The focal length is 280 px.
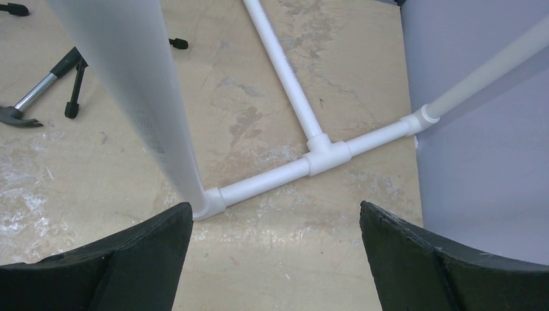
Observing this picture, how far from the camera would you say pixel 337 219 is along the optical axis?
1.336ft

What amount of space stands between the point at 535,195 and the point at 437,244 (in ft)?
1.05

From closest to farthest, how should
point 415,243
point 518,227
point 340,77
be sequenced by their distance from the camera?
point 415,243 < point 518,227 < point 340,77

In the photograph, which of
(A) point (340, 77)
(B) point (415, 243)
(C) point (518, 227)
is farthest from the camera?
(A) point (340, 77)

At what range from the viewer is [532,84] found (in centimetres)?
32.5

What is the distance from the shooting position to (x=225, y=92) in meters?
0.44

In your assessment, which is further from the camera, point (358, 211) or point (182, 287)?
point (358, 211)

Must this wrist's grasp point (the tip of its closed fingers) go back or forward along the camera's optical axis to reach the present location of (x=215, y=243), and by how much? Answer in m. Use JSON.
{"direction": "forward", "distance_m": 0.217}

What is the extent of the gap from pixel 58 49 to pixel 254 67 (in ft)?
0.94

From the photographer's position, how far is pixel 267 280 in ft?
1.19

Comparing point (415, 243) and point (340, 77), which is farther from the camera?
point (340, 77)

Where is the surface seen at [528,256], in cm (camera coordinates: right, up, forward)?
(27.1, -10.6, 30.3)

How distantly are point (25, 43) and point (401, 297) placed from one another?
55.3cm

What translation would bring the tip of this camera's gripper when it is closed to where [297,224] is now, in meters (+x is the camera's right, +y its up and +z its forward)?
(0.027, -0.065, 0.245)

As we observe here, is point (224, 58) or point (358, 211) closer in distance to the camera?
point (358, 211)

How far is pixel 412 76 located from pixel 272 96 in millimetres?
273

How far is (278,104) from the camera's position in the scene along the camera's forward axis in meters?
0.45

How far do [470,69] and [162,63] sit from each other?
45.8 centimetres

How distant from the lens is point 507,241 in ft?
1.08

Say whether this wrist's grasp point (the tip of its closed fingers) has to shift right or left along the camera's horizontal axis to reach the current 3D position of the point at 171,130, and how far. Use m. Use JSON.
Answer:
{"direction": "left", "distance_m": 0.047}

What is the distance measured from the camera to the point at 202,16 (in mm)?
475

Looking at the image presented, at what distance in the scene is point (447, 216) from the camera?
41.7 centimetres

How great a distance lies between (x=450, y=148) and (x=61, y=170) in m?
0.55

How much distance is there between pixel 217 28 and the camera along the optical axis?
473mm

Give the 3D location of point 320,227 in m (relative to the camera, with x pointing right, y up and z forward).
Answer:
(0.058, -0.097, 0.399)

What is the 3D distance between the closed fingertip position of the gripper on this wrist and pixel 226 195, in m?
0.22

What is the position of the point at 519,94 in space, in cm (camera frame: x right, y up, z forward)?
(29.2, 7.8, 33.8)
